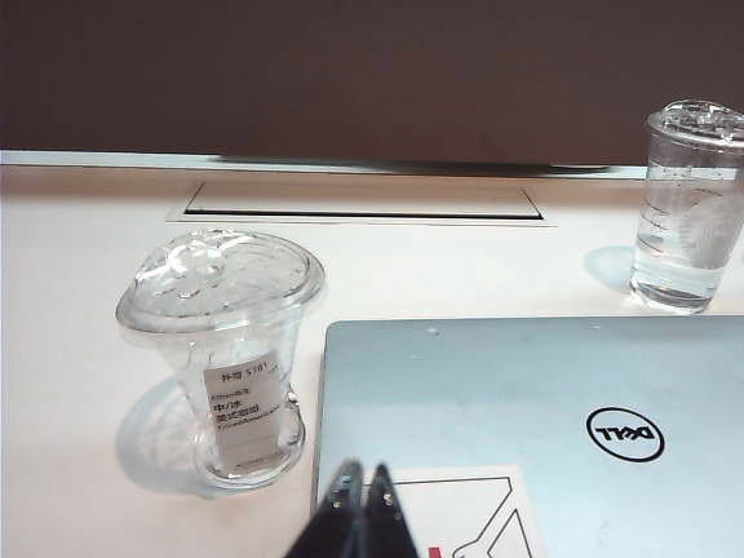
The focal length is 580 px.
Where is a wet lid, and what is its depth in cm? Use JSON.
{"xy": [208, 280], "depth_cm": 26.9}
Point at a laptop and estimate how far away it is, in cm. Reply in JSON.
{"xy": [664, 435], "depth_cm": 31.7}
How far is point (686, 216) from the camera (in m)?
0.434
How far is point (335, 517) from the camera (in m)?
0.082
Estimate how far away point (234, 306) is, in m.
0.252
